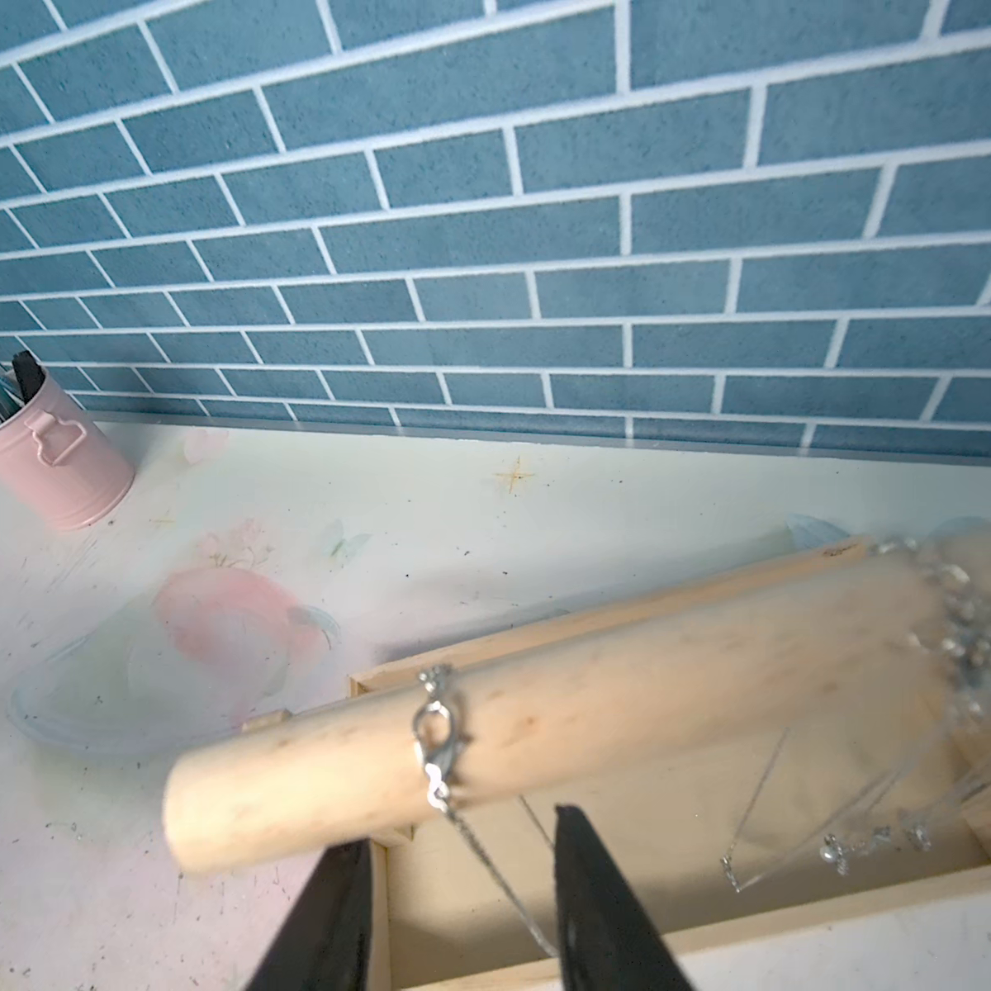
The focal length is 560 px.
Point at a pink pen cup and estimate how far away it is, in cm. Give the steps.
Location: (46, 452)
Edge pixels: (13, 492), (90, 420)
Span in pixels = sqrt((90 - 13)**2 + (492 - 420)**2) = 105 px
Actual span ~ 9.0 cm
Distance = focal length * actual span / span in pixels = 560 * 9.0 / 105 = 48.0 cm
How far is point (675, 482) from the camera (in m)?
0.408
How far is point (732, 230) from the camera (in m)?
0.322
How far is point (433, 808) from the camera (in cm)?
7.8
